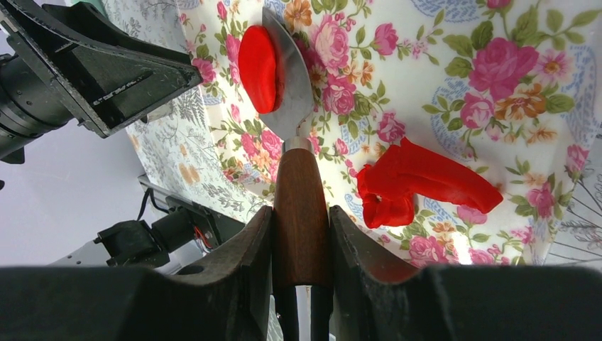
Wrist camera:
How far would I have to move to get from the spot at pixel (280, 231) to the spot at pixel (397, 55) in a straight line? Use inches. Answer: 4.4 in
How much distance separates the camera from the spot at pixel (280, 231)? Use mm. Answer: 124 mm
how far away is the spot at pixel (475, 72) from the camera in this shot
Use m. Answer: 0.140 m
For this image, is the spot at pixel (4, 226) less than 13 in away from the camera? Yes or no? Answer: No
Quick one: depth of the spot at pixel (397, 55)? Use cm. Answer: 16.2 cm
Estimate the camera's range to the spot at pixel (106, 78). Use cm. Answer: 22.7 cm
